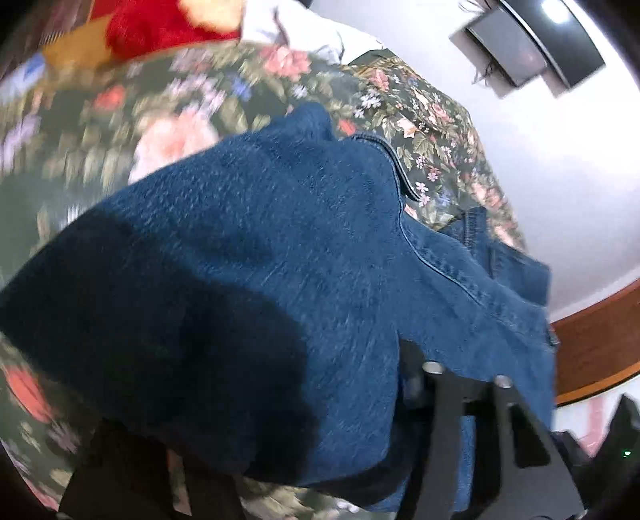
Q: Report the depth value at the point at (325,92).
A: around 19.1 cm
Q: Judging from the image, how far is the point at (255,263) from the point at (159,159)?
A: around 5.7 cm
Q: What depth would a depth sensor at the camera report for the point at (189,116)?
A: around 8.6 cm
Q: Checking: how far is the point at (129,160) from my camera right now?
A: around 6.4 cm
